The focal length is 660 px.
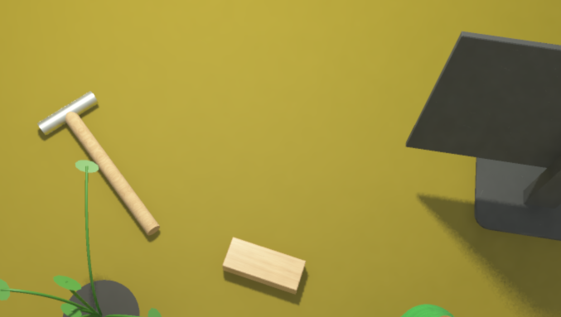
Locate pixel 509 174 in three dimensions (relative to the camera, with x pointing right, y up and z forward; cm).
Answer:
(40.7, -2.8, 118.5)

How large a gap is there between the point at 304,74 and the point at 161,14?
31.1cm

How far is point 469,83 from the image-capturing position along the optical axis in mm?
887

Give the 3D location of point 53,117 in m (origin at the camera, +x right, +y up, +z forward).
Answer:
(-0.405, 0.074, 1.177)

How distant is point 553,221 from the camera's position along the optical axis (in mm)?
1152

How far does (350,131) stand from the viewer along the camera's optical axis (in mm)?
1218

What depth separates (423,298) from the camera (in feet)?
3.606

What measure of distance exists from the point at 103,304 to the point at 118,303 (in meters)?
0.022

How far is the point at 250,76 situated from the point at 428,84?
0.339 metres

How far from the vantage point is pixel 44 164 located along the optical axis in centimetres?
116.8

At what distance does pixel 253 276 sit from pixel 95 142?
1.206 ft

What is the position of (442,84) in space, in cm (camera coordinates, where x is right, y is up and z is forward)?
(21.9, 10.0, 90.1)

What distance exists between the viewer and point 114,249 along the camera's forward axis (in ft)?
3.647

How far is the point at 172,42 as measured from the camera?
128.0 cm

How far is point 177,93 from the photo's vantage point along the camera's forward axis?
1.236 meters

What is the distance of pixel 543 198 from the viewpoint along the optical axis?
1.128 metres
